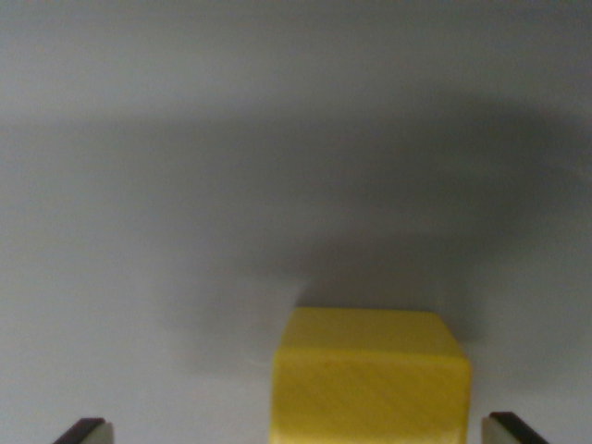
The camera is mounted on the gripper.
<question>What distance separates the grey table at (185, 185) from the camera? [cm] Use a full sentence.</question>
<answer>The z-distance from the camera to the grey table at (185, 185) is 17 centimetres.</answer>
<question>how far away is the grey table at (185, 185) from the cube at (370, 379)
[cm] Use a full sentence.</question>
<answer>From the cube at (370, 379) to the grey table at (185, 185) it is 8 centimetres.</answer>
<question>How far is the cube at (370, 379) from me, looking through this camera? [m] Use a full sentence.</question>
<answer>The cube at (370, 379) has a depth from the camera of 0.12 metres.</answer>
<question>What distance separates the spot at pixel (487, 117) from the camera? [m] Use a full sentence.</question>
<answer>Along the camera's viewing axis, the spot at pixel (487, 117) is 0.16 metres out.</answer>
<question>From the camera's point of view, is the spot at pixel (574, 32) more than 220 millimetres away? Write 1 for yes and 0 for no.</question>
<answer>0</answer>
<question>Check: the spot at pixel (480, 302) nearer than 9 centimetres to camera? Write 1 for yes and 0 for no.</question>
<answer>0</answer>
